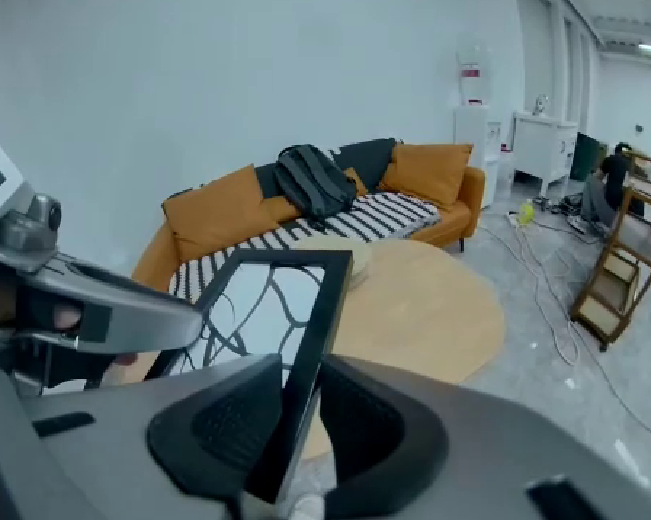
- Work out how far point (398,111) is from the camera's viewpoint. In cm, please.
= 127.4
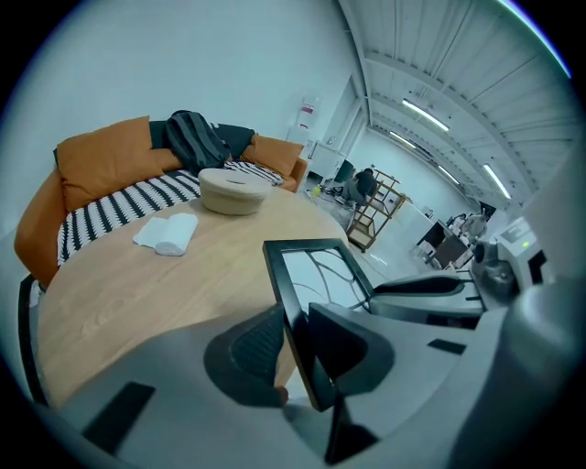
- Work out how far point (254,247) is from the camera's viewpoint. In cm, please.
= 33.8
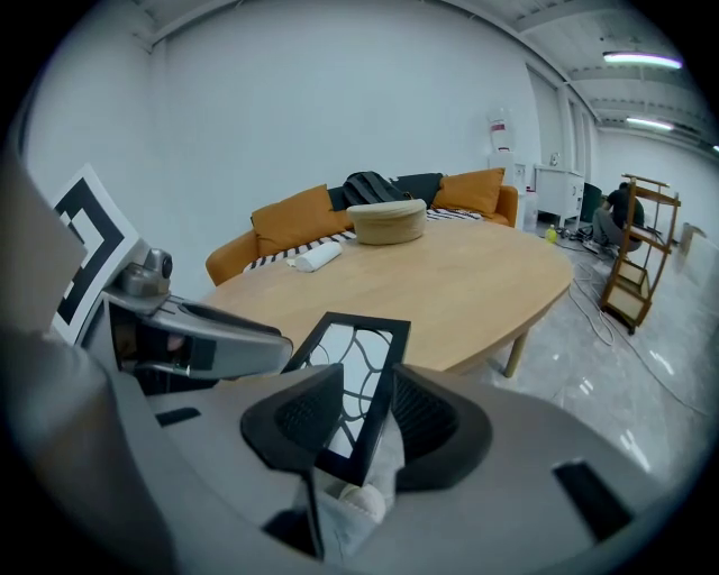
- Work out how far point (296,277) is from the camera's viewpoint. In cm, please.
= 37.6
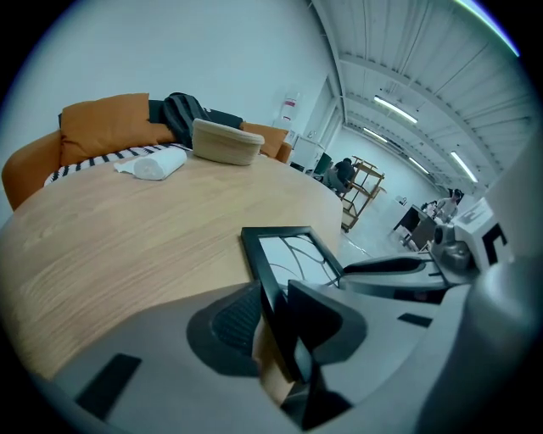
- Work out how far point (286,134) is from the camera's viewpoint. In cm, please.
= 111.3
